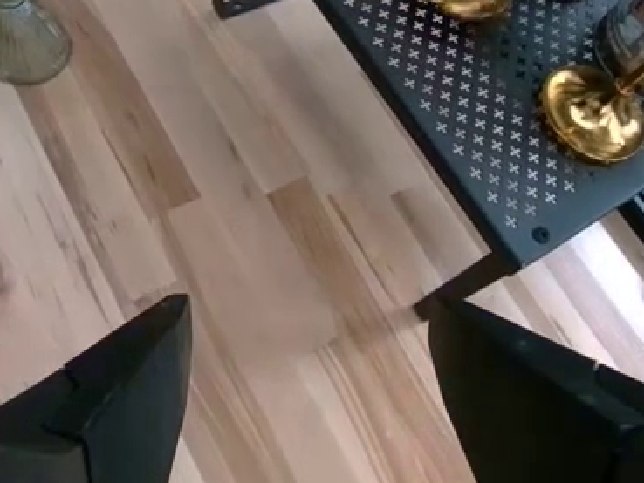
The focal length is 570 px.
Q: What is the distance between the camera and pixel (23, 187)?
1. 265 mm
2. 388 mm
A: 2.
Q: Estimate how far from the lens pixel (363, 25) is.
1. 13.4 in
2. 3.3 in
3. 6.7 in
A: 1.
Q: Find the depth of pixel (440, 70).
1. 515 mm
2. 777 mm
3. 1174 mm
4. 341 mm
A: 4.
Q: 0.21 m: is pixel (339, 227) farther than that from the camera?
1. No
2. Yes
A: 2.
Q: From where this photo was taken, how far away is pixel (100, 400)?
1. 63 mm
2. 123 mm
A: 1.
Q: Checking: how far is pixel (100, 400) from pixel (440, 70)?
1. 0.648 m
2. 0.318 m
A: 2.
